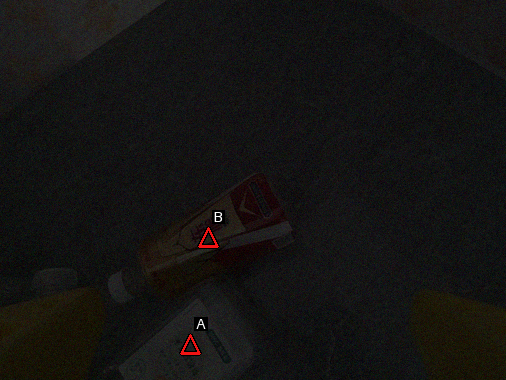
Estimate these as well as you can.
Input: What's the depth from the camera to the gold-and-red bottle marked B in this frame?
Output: Around 0.266 m.
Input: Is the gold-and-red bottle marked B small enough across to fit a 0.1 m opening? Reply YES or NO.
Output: YES.
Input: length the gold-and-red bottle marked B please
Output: Around 0.180 m.
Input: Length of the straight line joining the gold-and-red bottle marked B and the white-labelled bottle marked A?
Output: Around 0.086 m.
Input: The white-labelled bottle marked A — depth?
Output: Around 0.248 m.
